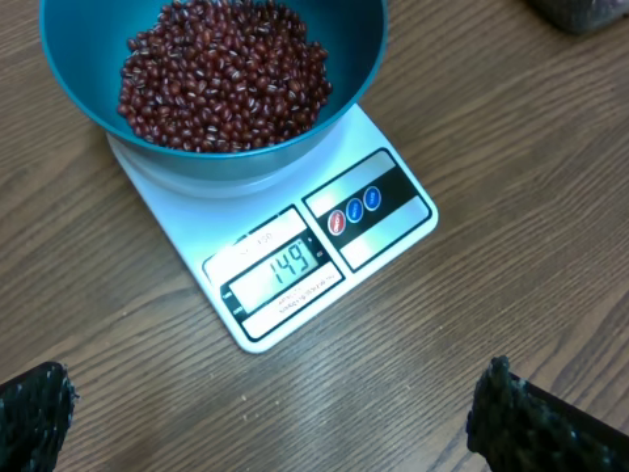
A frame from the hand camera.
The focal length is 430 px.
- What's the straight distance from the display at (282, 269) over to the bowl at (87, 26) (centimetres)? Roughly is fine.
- It comes to 17 centimetres.
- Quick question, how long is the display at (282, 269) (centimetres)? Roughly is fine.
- I'd put the display at (282, 269) at 5 centimetres.
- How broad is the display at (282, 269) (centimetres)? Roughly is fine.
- It measures about 2 centimetres.
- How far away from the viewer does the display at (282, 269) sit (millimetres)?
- Looks like 253 millimetres.
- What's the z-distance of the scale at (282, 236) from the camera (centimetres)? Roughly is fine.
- It's roughly 26 centimetres from the lens.
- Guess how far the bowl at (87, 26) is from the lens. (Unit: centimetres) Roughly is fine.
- The bowl at (87, 26) sits about 23 centimetres away.
